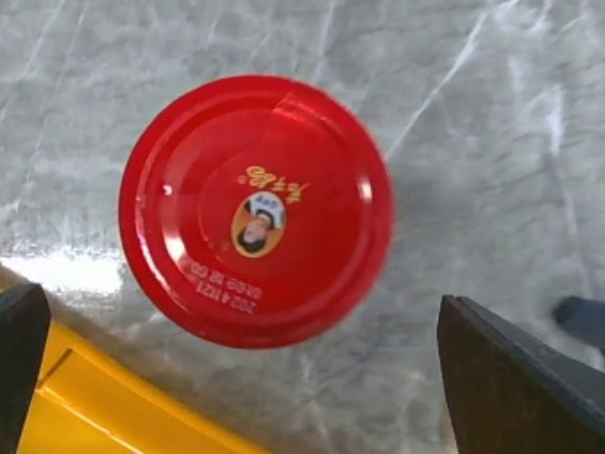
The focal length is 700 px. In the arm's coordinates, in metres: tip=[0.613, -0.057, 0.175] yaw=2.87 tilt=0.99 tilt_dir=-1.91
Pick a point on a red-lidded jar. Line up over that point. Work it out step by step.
Red-lidded jar: pixel (256, 211)
Spot straight below the gripper: (238, 306)
Offset right in the picture ≈ 0.004 m
Offset up in the picture ≈ 0.022 m
Picture right, in the arm's axes = (cos(yaw), sin(yaw)) = (cos(2.87), sin(2.87)) = (-0.963, 0.268)
Picture up, in the arm's axes = (-sin(yaw), cos(yaw)) = (-0.268, -0.963)
Move = offset right · picture right + offset up · picture up = 0.004 · (-0.963, 0.268) + 0.022 · (-0.268, -0.963) = (-0.010, -0.020) m
New position = tip + move = (0.613, -0.057) + (-0.010, -0.020) = (0.603, -0.077) m
Length of the move = √((-0.010)² + (-0.020)²) = 0.022 m
Lined up before the move (within 0.02 m)? 0.022 ≥ 0.02, so no
